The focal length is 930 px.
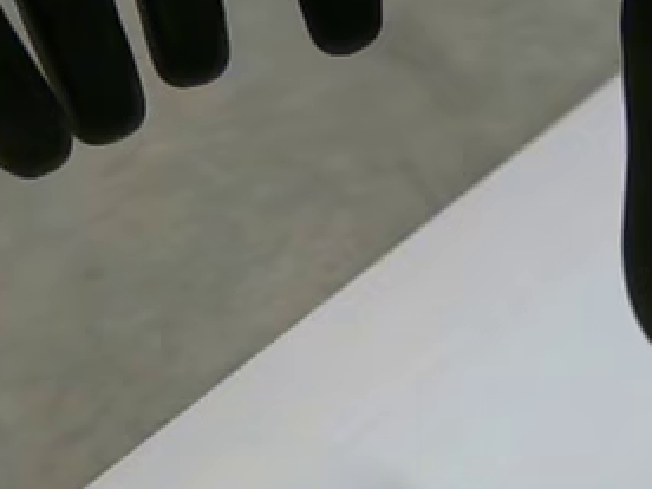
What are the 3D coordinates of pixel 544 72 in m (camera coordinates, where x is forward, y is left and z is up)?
(0.591, -0.138, 0.109)

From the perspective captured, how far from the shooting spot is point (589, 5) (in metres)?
0.593

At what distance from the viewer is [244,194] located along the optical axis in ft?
1.782

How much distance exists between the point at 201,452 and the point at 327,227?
0.531 feet

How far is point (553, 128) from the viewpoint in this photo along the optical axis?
59.2cm

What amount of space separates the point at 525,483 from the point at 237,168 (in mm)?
280

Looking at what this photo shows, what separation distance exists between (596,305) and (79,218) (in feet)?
0.927

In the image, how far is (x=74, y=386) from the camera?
52.7cm

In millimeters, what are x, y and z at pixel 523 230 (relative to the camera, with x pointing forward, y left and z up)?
(490, -104, 7)

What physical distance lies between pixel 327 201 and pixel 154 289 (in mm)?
115

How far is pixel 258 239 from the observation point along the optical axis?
0.549 m

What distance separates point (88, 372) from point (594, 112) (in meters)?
0.343

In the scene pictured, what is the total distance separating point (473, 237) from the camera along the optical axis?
511 millimetres

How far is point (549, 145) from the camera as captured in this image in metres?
0.571

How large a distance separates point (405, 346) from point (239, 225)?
0.472 feet

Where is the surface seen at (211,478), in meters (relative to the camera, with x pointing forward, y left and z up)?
(0.438, 0.055, -0.112)

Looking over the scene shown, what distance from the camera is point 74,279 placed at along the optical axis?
1.703 feet

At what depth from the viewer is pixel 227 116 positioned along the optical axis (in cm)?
53.4
